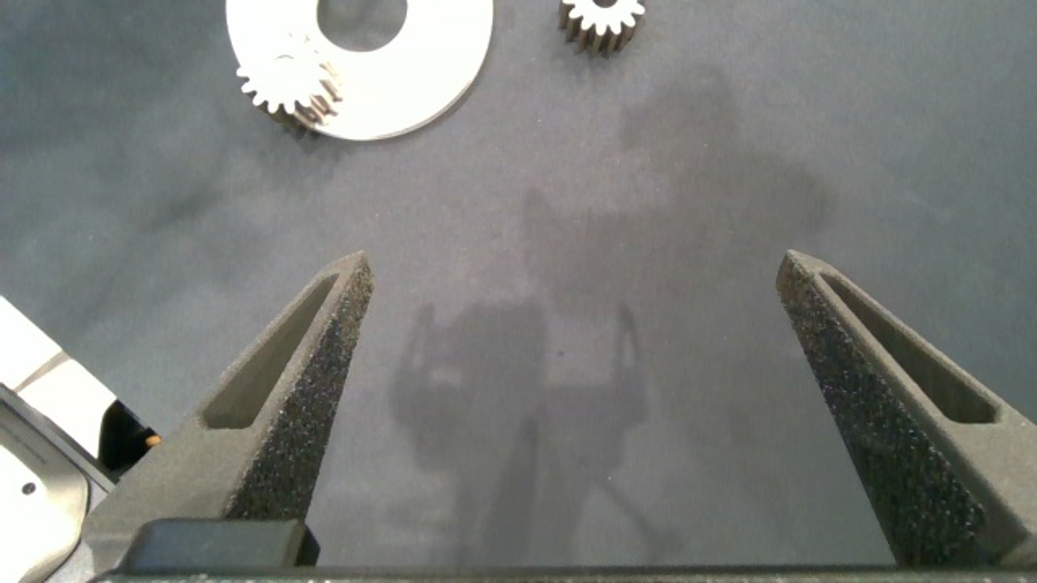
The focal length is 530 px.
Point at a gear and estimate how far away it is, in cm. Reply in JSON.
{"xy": [600, 25], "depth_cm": 25.7}
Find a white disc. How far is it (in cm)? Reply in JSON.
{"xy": [409, 80], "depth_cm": 27.3}
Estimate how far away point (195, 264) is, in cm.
27.7
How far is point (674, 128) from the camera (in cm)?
28.4
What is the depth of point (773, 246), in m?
0.284
